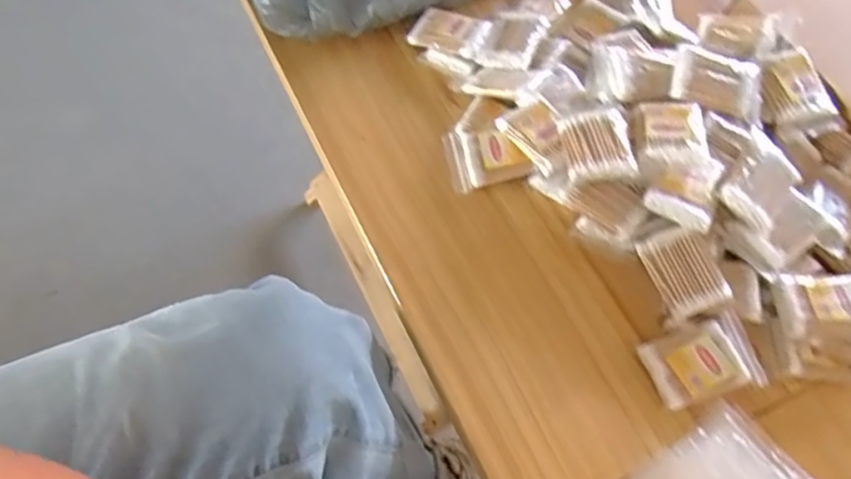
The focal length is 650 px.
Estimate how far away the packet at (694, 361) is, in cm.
56.9
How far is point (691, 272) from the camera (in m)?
0.575
